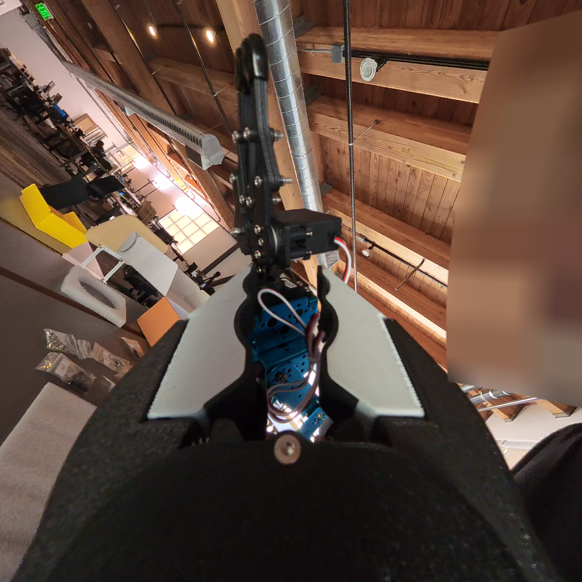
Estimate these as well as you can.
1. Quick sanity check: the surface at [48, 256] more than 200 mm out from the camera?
Yes.
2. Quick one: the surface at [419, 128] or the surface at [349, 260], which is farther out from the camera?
surface at [419, 128]
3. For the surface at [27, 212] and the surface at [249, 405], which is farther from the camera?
surface at [27, 212]
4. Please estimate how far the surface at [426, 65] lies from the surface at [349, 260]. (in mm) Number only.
2118
